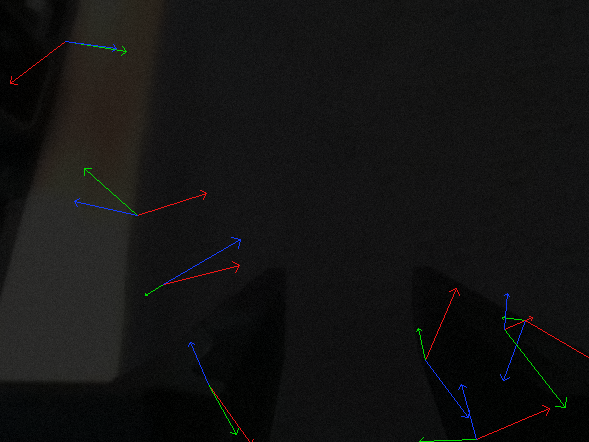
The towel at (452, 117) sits 6.6 inches from the camera.
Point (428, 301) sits 3.7 inches from the camera.
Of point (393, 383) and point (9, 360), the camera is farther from point (9, 360).
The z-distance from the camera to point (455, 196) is 6.1 inches.
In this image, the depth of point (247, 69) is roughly 7.5 inches.
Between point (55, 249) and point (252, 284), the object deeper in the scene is point (55, 249).
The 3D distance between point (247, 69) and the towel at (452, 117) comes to 3.4 inches.
